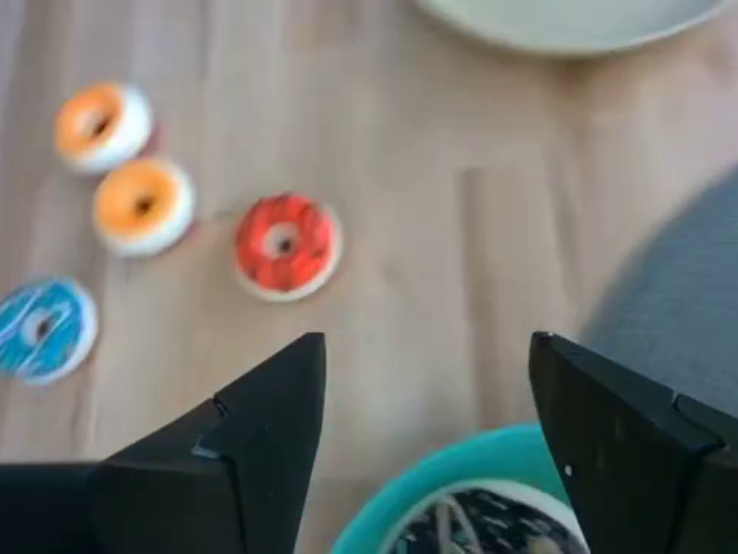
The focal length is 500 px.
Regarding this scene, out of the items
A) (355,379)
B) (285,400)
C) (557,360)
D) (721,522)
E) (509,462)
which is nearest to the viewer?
(721,522)

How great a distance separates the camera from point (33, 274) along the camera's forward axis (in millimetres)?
260

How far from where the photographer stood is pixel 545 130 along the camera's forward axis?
22.7 cm

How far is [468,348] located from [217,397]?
149mm

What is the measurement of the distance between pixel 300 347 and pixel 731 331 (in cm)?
18.4

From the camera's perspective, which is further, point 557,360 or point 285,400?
point 557,360

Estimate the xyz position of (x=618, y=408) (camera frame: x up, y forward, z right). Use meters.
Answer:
(-0.020, 0.075, 0.038)

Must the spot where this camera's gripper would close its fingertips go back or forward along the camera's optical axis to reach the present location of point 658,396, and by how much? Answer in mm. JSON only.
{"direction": "back", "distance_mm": 33}

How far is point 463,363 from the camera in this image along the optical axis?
0.209 m

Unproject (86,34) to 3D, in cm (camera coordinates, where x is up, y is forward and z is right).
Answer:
(14.1, 29.6, -16.4)

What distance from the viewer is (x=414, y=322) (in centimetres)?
21.7

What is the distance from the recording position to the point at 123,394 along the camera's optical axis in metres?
0.233

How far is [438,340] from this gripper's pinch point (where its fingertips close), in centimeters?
10.6

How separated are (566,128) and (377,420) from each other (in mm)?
156

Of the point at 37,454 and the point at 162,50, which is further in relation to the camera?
the point at 162,50

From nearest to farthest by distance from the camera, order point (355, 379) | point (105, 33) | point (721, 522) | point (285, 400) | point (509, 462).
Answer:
point (721, 522), point (285, 400), point (509, 462), point (355, 379), point (105, 33)

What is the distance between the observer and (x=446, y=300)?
21.6cm

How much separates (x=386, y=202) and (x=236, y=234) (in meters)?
0.070

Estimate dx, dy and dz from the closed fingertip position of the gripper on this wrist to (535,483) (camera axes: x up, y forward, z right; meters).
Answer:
(-0.054, 0.065, 0.043)

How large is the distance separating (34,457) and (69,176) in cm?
14.2

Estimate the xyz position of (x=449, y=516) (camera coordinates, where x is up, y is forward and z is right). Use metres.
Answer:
(-0.080, 0.166, 0.027)

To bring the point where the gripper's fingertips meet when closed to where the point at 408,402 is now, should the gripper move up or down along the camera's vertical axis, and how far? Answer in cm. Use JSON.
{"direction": "down", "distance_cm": 3.4}

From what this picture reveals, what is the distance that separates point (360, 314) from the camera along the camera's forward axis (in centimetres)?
22.2

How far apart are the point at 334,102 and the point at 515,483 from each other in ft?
0.626

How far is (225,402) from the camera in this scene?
0.242 feet

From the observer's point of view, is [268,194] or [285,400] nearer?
[285,400]

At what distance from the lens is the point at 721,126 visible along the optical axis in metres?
0.213
